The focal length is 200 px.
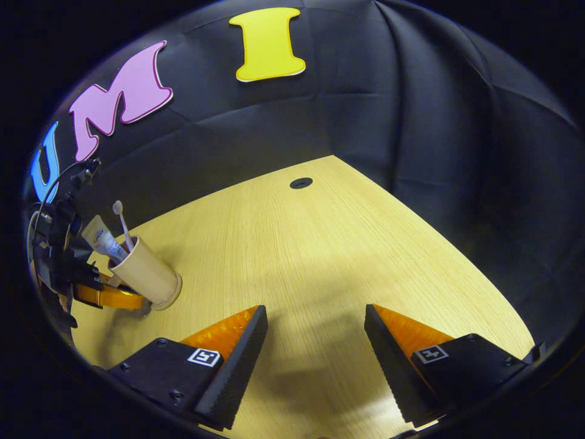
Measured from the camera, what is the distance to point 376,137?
470mm

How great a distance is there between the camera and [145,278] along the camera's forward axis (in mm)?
209

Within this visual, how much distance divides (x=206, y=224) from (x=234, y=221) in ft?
0.24

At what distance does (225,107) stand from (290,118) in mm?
166

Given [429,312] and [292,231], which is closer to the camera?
[429,312]

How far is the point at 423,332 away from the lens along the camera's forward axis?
7.8cm

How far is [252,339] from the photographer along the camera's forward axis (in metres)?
0.10

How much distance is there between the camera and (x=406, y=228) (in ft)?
0.77

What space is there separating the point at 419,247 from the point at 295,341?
186mm

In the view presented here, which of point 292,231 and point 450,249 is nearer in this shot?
point 450,249

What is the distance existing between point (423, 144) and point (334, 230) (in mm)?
364

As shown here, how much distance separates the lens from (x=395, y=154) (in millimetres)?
462

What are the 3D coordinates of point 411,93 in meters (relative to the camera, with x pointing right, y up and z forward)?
(0.278, 0.355, 0.319)

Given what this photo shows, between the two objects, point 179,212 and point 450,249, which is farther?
point 179,212

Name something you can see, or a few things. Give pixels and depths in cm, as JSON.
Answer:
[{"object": "yellow wooden table", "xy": [312, 256], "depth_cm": 24.2}, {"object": "cup", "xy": [147, 277], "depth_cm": 21.2}]

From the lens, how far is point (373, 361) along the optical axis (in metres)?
0.11

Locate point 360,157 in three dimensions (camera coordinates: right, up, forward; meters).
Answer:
(0.192, 0.203, 0.517)

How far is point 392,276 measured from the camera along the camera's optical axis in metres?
0.18
